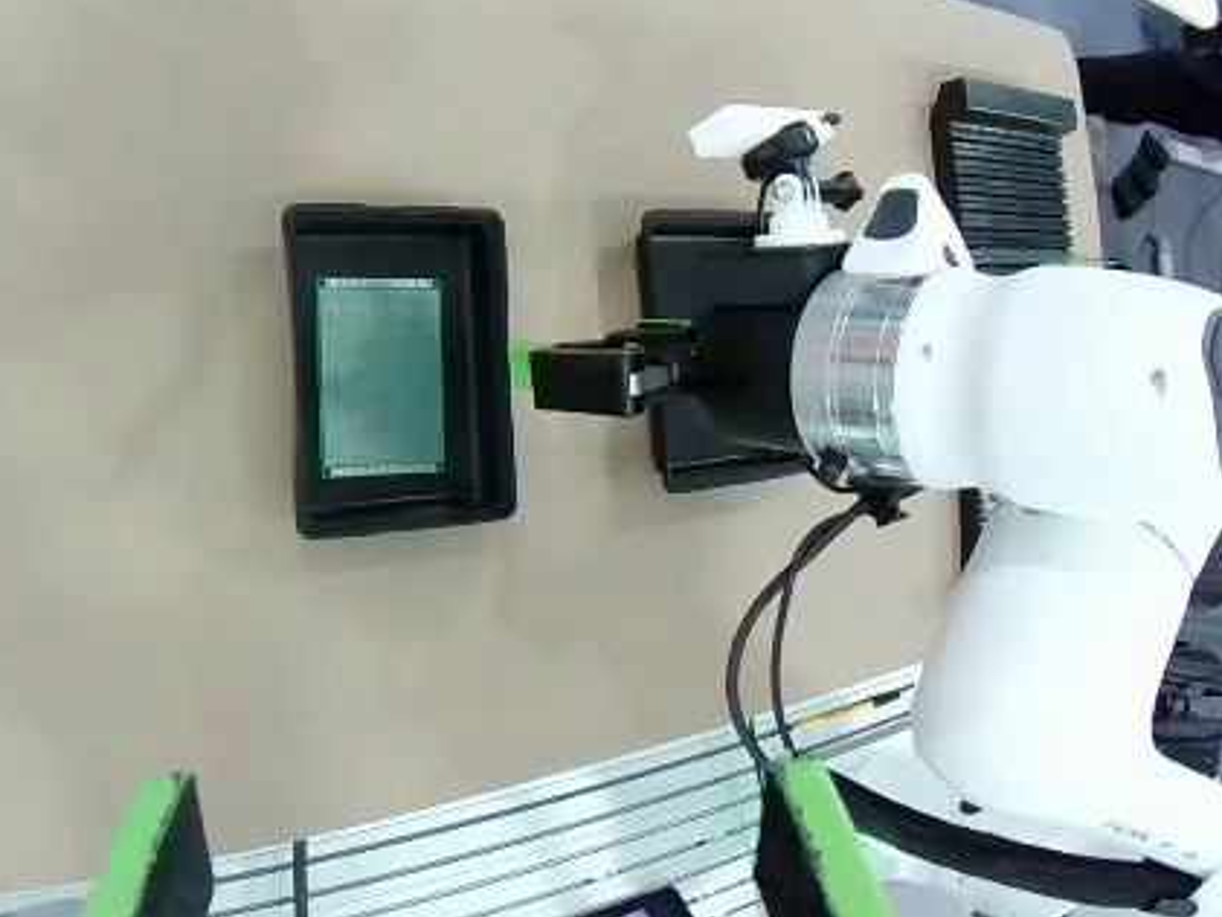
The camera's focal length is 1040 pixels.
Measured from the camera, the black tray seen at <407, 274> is 63.3 cm away.
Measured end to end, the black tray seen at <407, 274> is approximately 19.1 cm.
